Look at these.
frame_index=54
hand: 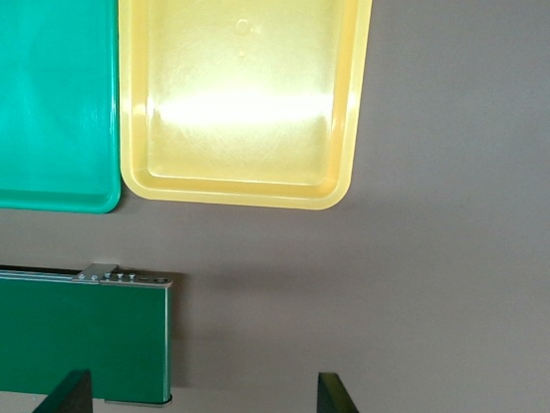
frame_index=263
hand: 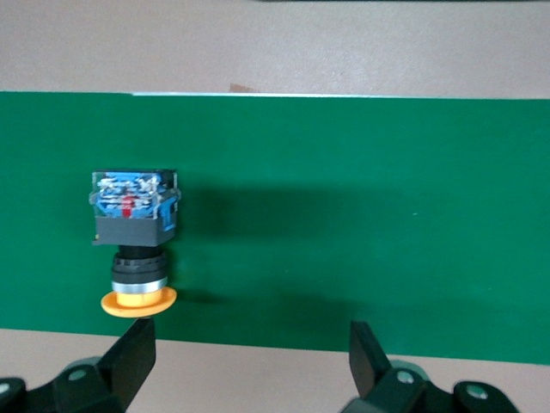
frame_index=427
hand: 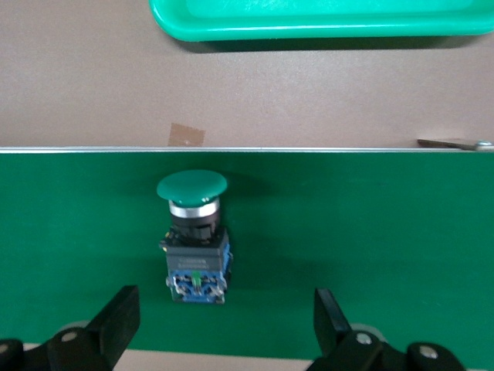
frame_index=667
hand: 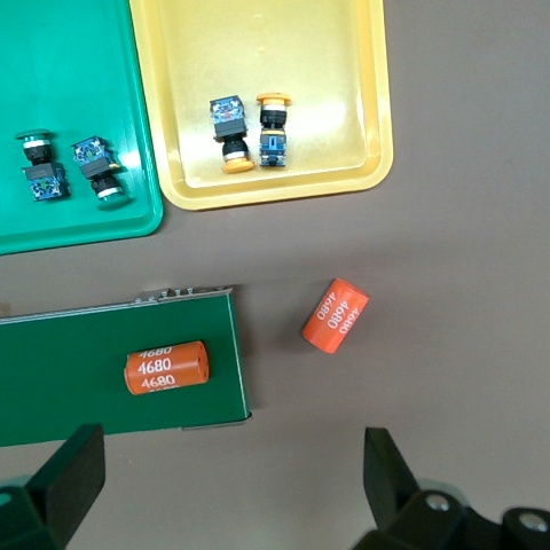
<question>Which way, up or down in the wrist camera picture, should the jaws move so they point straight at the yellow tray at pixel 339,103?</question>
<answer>up</answer>
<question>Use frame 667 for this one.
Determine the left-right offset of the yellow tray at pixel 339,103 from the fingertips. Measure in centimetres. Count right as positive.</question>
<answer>9.7</answer>
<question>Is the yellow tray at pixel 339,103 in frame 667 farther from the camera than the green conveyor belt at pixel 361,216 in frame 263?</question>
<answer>Yes</answer>
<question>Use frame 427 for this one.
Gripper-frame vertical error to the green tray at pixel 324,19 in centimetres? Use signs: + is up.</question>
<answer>17.2</answer>
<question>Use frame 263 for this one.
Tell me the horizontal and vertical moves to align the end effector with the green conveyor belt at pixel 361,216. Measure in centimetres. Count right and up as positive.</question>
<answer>5.7, 5.2</answer>
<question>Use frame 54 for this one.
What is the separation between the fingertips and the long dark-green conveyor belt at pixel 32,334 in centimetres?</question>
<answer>37.7</answer>
